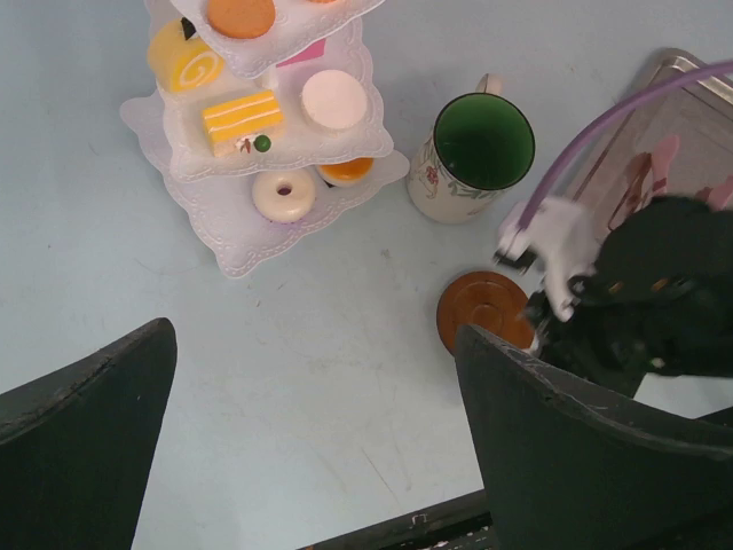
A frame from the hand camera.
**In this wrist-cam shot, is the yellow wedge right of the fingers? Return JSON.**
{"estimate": false}

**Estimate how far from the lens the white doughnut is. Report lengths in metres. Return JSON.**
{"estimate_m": 0.532}

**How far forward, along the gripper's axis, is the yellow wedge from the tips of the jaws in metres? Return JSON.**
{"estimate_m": 0.284}

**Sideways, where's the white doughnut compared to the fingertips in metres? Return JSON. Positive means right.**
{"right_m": -0.034}

